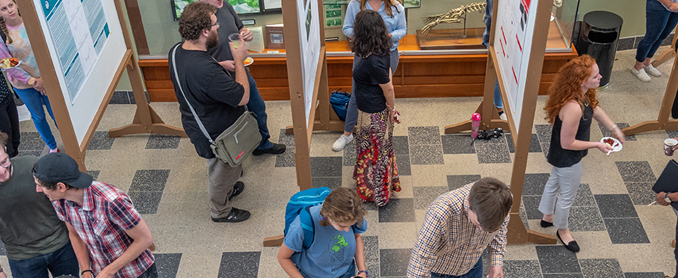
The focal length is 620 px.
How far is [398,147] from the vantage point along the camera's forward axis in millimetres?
5784

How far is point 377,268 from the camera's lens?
449 cm

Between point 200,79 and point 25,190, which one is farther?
point 200,79

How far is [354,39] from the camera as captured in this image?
430 centimetres

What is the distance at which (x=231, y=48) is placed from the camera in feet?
15.1

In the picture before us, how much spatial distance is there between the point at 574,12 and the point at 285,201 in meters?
3.60

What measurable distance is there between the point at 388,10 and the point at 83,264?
120 inches

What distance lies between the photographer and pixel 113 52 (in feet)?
16.3

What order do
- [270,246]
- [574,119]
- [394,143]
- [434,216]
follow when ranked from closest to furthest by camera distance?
[434,216] → [574,119] → [270,246] → [394,143]

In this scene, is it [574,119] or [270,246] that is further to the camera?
[270,246]

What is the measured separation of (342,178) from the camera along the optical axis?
545cm

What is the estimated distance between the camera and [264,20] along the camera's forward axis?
6.34 metres

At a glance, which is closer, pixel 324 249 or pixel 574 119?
pixel 324 249

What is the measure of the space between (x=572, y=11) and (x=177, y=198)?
4307 mm

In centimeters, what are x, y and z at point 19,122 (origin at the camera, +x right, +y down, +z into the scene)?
(-310, -16, 629)

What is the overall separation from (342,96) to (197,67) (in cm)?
205

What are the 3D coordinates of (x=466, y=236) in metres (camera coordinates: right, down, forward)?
(0.62, 0.48, 2.99)

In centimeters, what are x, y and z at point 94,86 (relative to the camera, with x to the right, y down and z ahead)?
(-170, -37, 448)

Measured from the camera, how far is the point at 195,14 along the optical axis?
13.5 feet

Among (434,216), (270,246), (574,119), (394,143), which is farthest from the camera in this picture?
(394,143)

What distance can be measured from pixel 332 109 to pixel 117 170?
2.02m

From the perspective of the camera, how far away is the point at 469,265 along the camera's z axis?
3.22 meters

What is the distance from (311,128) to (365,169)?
2.33ft
